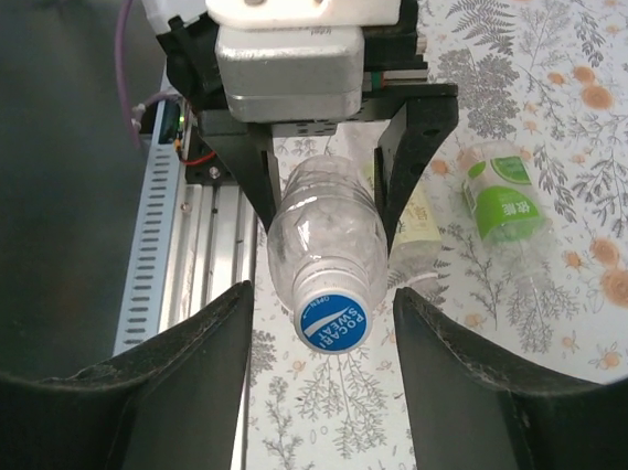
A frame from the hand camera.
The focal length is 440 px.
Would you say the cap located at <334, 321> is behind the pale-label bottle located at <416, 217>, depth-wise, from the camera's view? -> No
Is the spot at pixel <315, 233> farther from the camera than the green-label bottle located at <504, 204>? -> No
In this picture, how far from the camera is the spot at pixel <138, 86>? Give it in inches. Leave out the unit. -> 22.7
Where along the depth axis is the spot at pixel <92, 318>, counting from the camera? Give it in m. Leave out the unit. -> 0.439
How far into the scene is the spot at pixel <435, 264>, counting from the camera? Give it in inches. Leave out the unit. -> 17.9
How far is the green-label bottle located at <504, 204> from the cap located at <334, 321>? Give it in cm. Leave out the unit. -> 32.1
